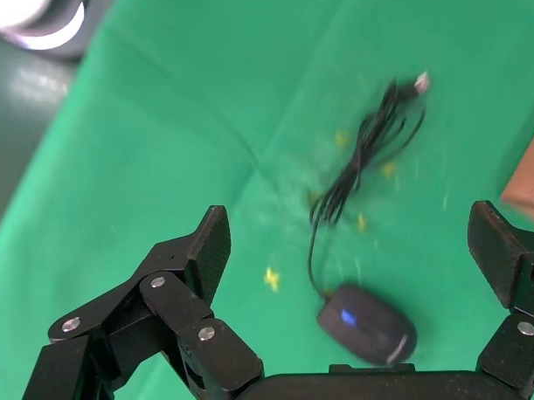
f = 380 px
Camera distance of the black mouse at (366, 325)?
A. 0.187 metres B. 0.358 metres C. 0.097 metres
B

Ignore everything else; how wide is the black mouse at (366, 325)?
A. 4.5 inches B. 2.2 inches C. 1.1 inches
B

